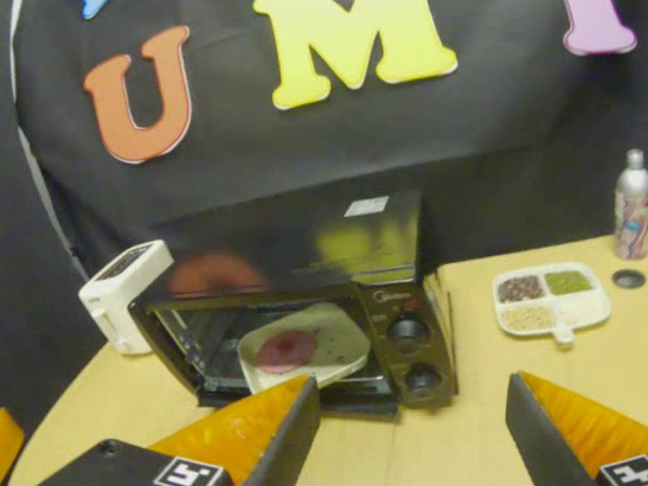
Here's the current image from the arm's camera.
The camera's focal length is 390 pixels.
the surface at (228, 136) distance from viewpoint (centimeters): 72.2
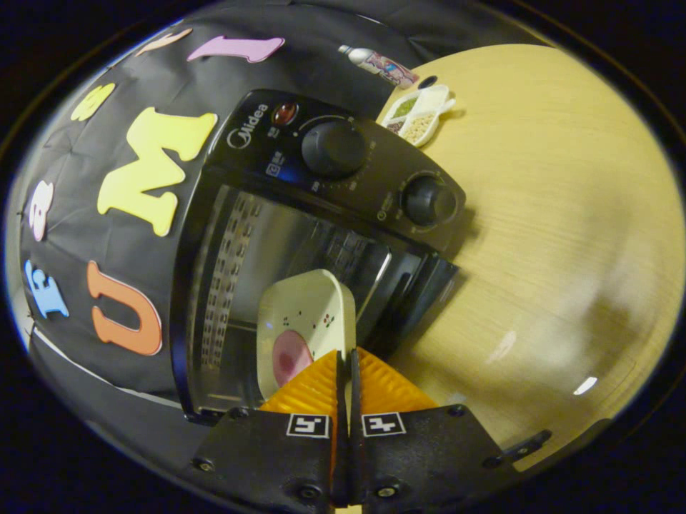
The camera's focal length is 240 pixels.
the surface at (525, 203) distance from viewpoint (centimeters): 13.6
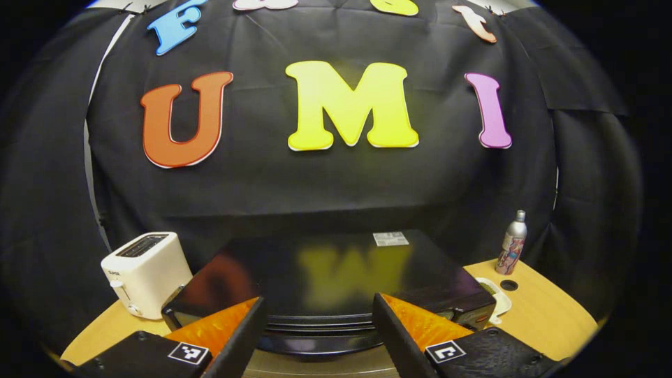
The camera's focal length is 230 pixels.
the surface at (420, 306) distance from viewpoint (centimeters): 14.8
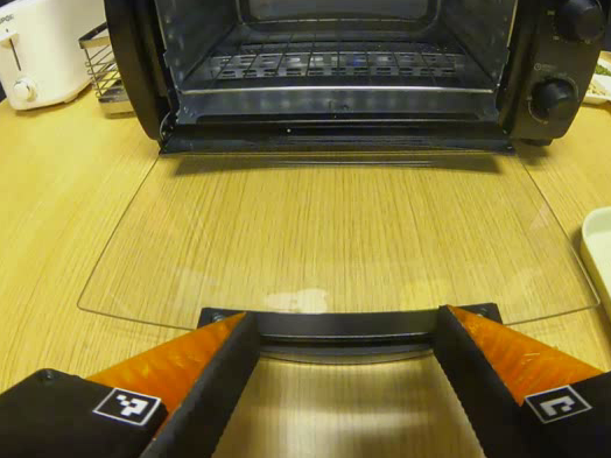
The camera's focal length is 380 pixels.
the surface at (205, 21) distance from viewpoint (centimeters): 25.7
